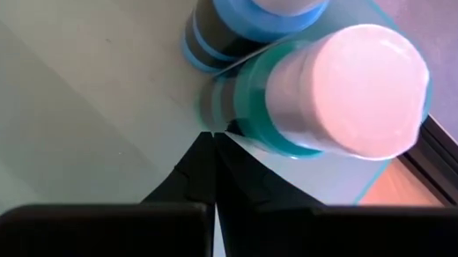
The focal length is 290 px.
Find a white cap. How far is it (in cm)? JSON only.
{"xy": [346, 85], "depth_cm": 6.3}
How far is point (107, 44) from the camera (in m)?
0.146
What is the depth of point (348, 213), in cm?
3.5
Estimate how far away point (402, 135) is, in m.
0.064
